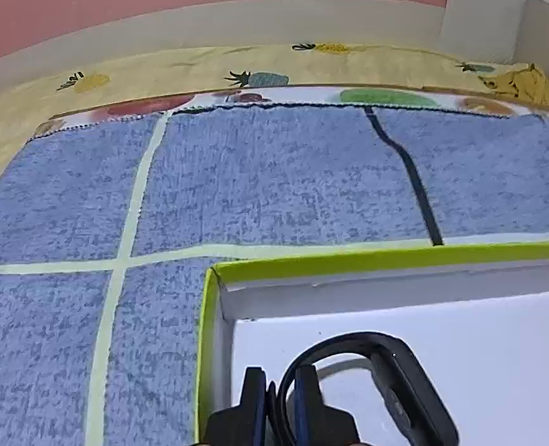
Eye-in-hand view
Who's farther from the camera here, the surface at (349, 200) or the surface at (77, 288)? Answer: surface at (349, 200)
Of the surface at (410, 435) and the surface at (170, 278), which is a longer way from the camera? Answer: surface at (170, 278)
The surface at (433, 40) and the surface at (12, 337): which is further from the camera? Answer: surface at (433, 40)
the depth at the surface at (268, 158) (mm)? A rough figure will do. Just the number. Answer: 240
